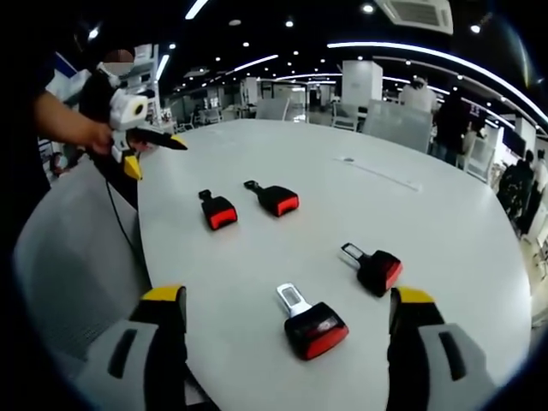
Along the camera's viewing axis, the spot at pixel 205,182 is 44.1 cm out.
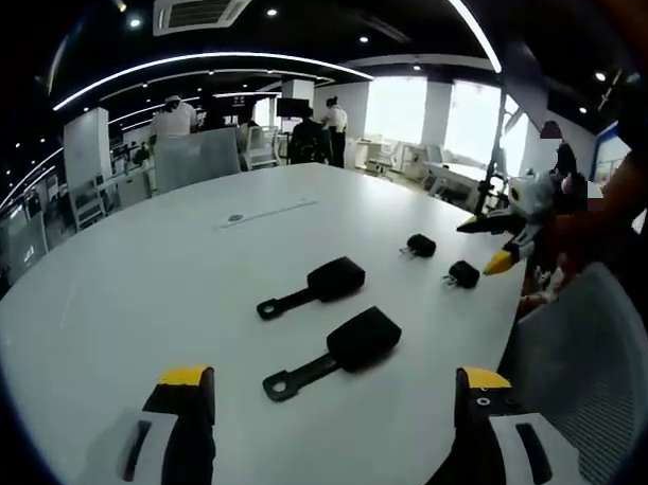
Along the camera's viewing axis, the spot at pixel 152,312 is 25.5 cm out.
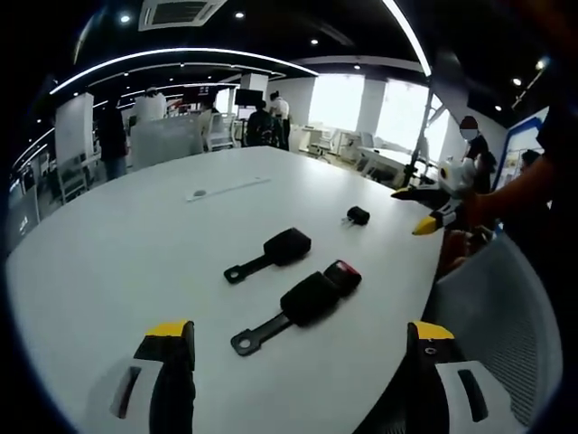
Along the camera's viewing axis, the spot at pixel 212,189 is 51.1 cm out.
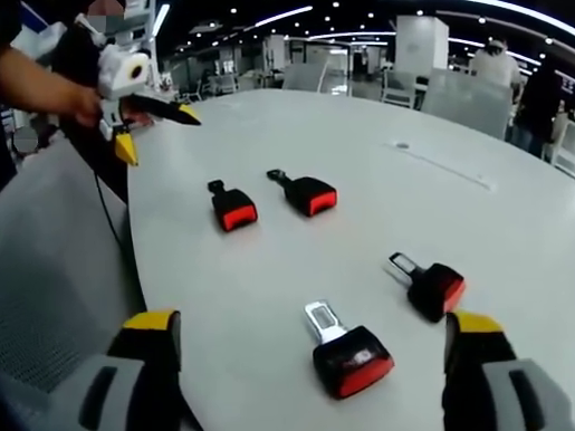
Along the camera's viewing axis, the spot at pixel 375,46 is 463.0 cm out.
